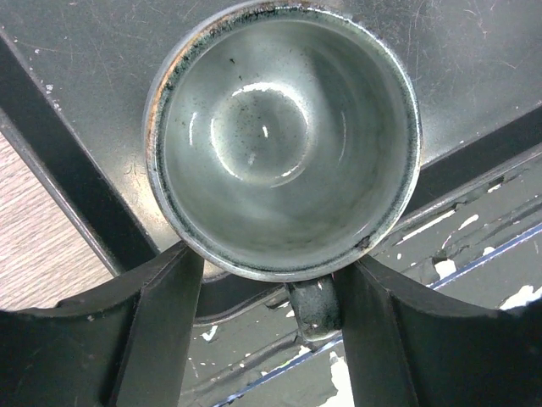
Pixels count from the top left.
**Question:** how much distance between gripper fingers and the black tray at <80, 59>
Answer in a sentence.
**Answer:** The gap from the gripper tips to the black tray at <80, 59> is around 12.3 cm.

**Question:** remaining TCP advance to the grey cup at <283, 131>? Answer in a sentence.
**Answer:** Looking down the gripper's axis, the fingertips are behind the grey cup at <283, 131> by 4.9 cm.

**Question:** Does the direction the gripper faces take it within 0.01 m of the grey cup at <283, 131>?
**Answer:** No

